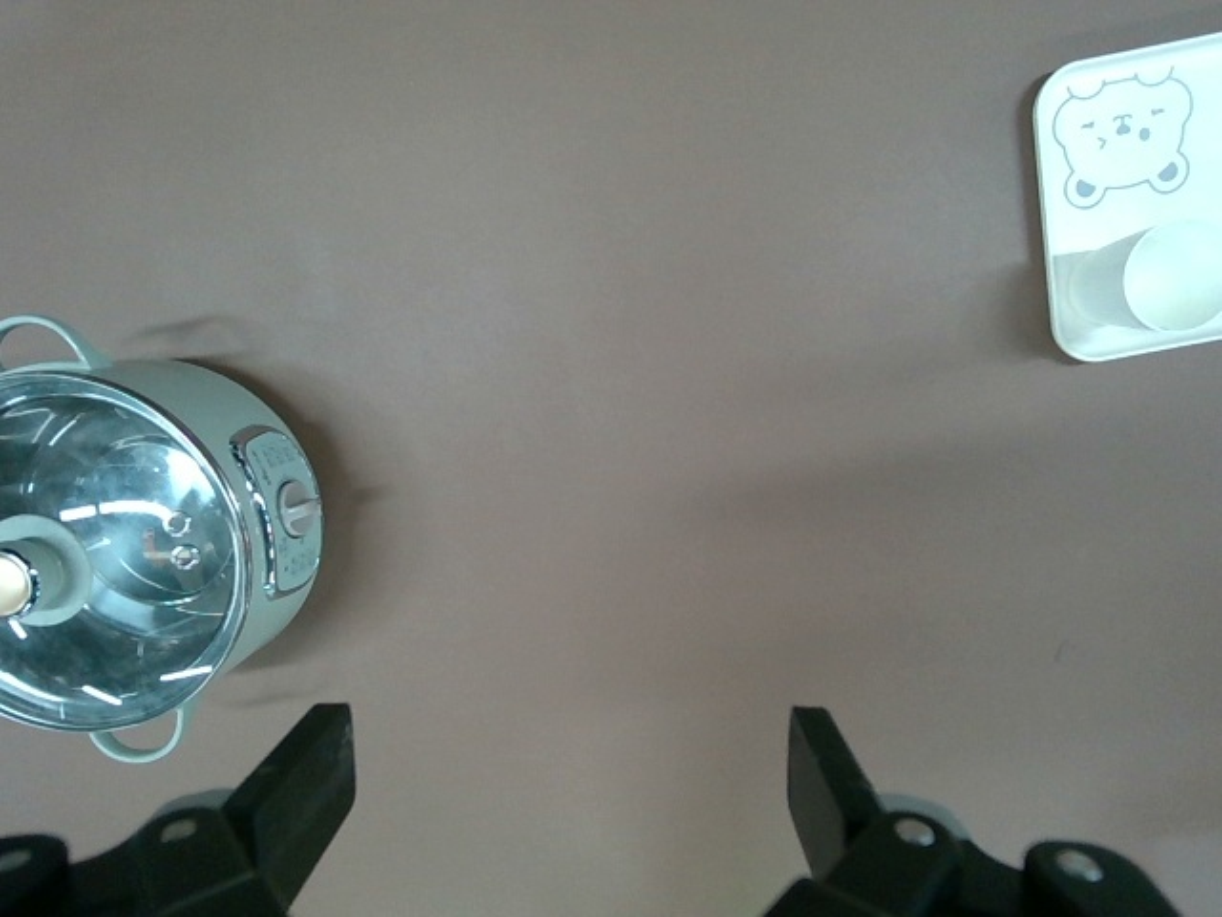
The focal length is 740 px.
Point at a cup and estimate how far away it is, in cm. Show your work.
Location: (1152, 281)
Endpoints: (1145, 230), (1145, 329)
Span in the image = 329 - 230 = 99 px
Real span ≈ 6.6 cm
Depth = focal length × real span / span in the image = 740 × 6.6 / 99 = 49.3 cm
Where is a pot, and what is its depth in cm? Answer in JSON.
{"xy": [163, 507], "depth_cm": 54.6}
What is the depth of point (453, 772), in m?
0.643
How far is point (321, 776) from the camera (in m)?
0.136
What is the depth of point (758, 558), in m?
0.610
